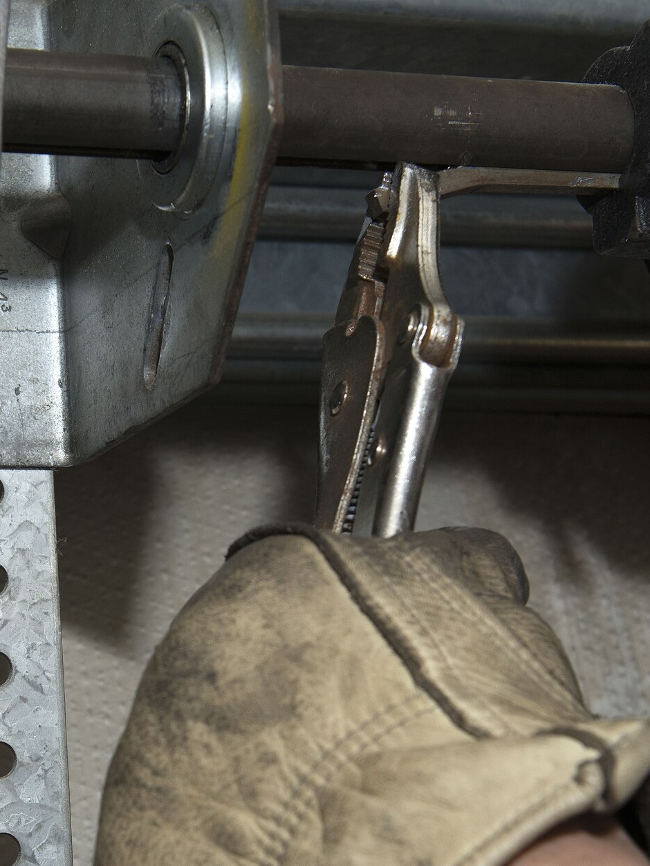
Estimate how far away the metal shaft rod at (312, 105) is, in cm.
106.7
